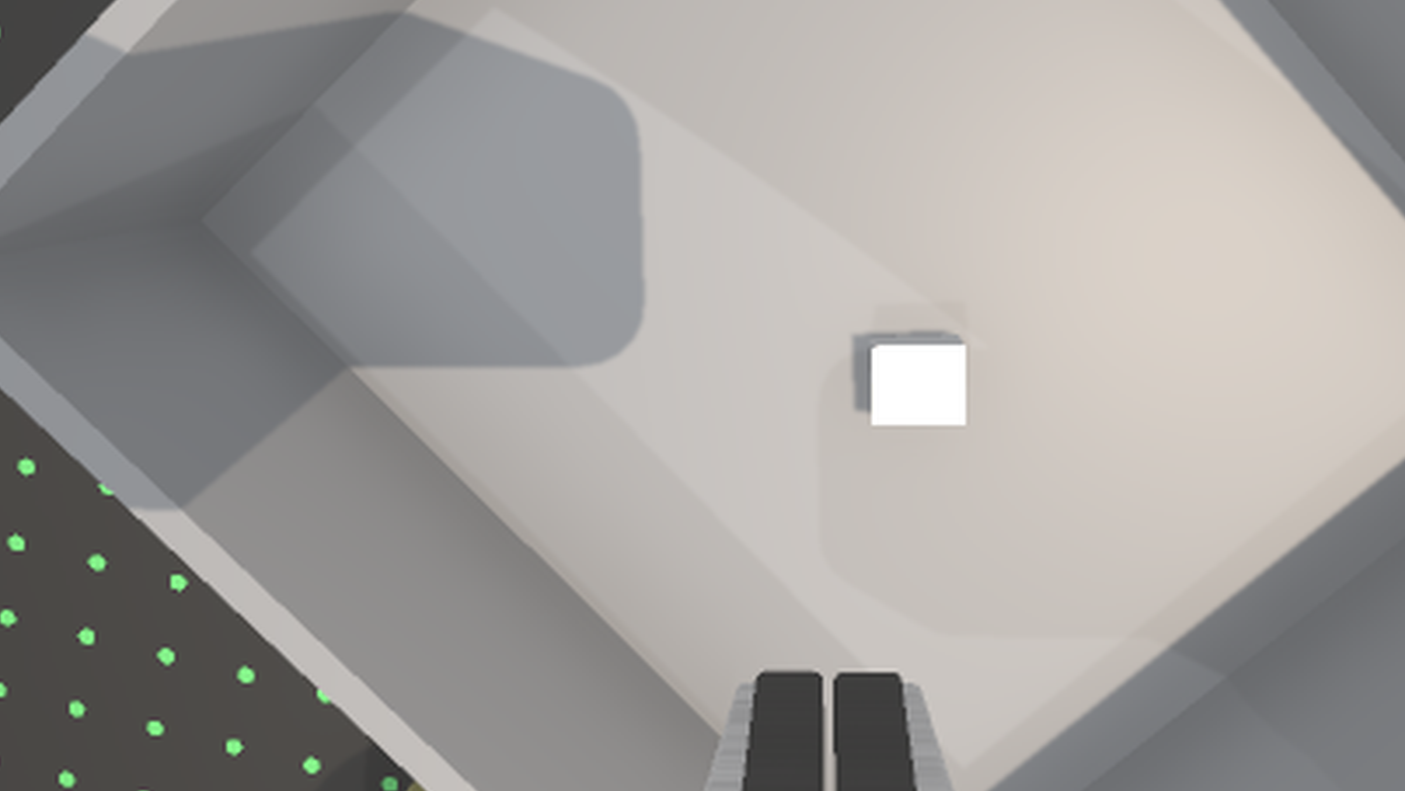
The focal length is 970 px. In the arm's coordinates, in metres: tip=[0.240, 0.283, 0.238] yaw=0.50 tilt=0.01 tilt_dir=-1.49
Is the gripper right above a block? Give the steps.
Block: at (918, 381)
Where the gripper would land: (830, 341)
Error right in the picture ≈ 0.024 m
Error up in the picture ≈ -0.008 m
Picture right, in the arm's axes = (cos(yaw), sin(yaw)) = (cos(0.50), sin(0.50)) = (0.878, 0.479)
Picture up, in the arm's axes = (-sin(yaw), cos(yaw)) = (-0.479, 0.878)
Move = error right * picture right + error up * picture up = 0.024 * (0.878, 0.479) + (-0.008) * (-0.479, 0.878) = (0.025, 0.004) m
Goal = tip + move = (0.240, 0.283) + (0.025, 0.004) = (0.265, 0.287) m
Distance to move = sqrt(0.025^2 + 0.004^2) = 0.025 m
Lined up (within 0.02 m)? 0.025 >= 0.02, so no
